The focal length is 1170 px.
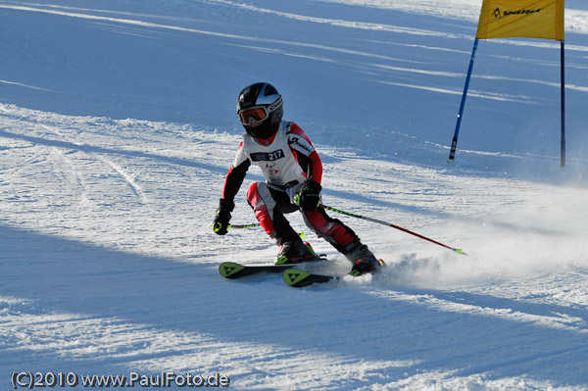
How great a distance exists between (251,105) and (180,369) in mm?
3022

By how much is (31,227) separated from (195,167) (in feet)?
19.6

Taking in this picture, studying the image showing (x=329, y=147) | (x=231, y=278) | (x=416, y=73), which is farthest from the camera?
(x=416, y=73)

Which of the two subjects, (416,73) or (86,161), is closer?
(86,161)

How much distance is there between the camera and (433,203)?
1439cm

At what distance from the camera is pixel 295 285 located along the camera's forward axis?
27.8ft

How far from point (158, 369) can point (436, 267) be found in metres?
4.16

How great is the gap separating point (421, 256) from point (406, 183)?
6.00m

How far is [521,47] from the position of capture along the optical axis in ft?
154

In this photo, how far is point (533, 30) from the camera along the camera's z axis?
18.0m

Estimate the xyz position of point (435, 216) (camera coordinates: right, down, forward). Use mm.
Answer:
(1612, 234, 13289)

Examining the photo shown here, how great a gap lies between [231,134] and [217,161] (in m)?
3.39

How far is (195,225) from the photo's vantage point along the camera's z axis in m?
11.9

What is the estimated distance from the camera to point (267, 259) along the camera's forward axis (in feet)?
32.8

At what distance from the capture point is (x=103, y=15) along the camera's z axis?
48.0 metres

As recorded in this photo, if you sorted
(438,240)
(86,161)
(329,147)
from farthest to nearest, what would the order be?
(329,147) → (86,161) → (438,240)

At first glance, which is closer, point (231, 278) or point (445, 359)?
point (445, 359)

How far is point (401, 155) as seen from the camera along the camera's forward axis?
19328 millimetres

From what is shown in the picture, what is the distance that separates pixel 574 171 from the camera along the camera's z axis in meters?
18.4

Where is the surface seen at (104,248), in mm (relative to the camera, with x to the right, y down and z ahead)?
(-1639, 457, 10086)

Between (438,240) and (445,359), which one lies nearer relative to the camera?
(445,359)

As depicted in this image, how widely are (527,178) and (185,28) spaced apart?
28436 millimetres

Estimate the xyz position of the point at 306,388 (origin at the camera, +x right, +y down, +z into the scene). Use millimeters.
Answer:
(61, 958, 5793)
